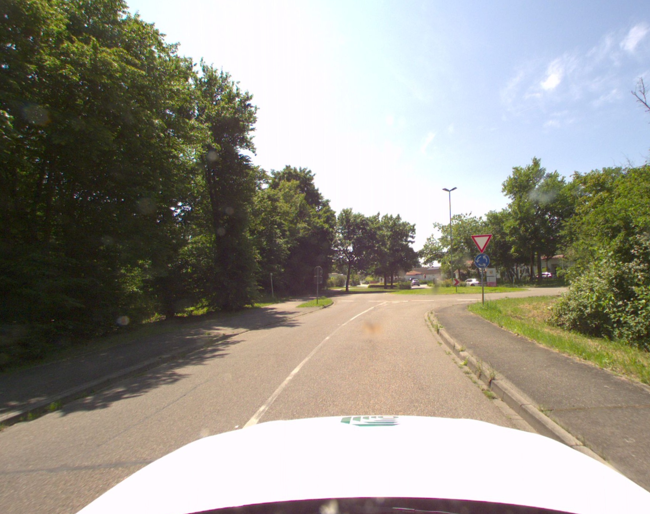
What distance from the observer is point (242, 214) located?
20.9 meters

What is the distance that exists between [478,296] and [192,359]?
2314cm

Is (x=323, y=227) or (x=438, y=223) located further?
(x=438, y=223)

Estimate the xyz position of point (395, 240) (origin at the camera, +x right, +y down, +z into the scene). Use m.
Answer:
(12.11, -2.75, 59.22)

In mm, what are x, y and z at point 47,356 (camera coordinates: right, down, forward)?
(-7403, 2689, 10451)

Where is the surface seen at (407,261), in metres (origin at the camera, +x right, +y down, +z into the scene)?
(15.26, 0.81, 63.47)

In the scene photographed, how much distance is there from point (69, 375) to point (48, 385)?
66 centimetres

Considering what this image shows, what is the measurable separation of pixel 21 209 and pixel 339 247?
32.8 meters

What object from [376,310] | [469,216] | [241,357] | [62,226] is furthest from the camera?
[469,216]

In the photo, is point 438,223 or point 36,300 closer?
point 36,300

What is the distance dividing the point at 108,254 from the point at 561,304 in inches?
599

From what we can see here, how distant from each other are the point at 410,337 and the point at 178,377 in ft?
18.4

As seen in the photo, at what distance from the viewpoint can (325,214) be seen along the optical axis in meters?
47.3

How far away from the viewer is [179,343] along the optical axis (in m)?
9.86

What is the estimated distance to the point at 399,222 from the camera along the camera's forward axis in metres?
62.3

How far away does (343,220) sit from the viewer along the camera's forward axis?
4463 centimetres

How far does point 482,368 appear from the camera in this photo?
523 centimetres

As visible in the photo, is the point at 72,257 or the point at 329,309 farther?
the point at 329,309

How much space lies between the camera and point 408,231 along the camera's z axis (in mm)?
57588

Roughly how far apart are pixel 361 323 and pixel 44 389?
8.74 meters

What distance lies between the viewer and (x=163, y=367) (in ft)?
24.5

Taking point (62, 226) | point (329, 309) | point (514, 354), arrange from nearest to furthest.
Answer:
point (514, 354) < point (62, 226) < point (329, 309)

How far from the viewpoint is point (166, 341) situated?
10.4m
